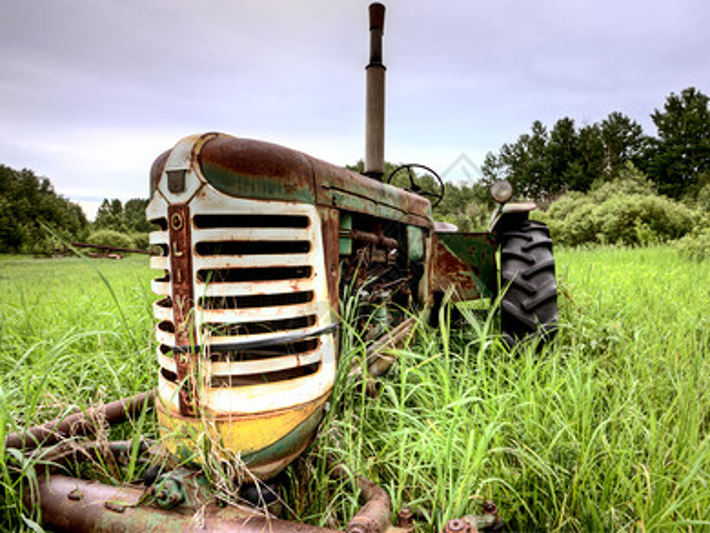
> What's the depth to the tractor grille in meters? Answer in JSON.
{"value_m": 1.33}
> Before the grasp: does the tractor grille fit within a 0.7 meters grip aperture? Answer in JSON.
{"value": true}
